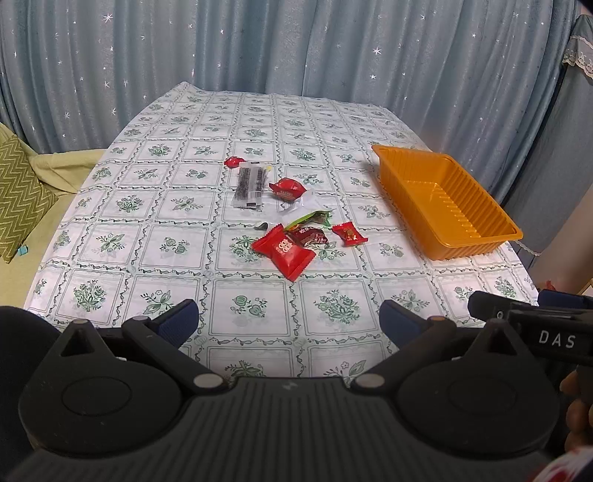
Can you measure point <357, 371> to point <365, 259>?
(A) 15.9 cm (B) 76.4 cm (C) 7.2 cm (D) 34.8 cm
(A) 15.9 cm
Can you measure point <441, 194> to point <236, 157>?
(A) 24.6 cm (B) 129.1 cm (C) 74.3 cm (D) 42.7 cm
(D) 42.7 cm
Can you measure point <90, 292> to point <108, 222>?
(A) 7.0 cm (B) 12.6 cm
(B) 12.6 cm
Is point <108, 222> at less than 16 cm from the camera?
(A) Yes (B) No
(B) No
Order point <441, 194> and point <255, 328> by distance to the camera: which is closest?
(A) point <255, 328> (B) point <441, 194>
(A) point <255, 328>
Point <90, 292> and point <365, 259>: which is further from the camera?
(A) point <90, 292> (B) point <365, 259>
(B) point <365, 259>
Please report the distance between the lens and point <236, 157>.
(A) 98.9 cm (B) 12.3 cm (C) 49.4 cm (D) 24.7 cm
(C) 49.4 cm
How far from the camera would you say point <357, 371> is?
(A) 25.2 cm (B) 14.3 cm
(A) 25.2 cm
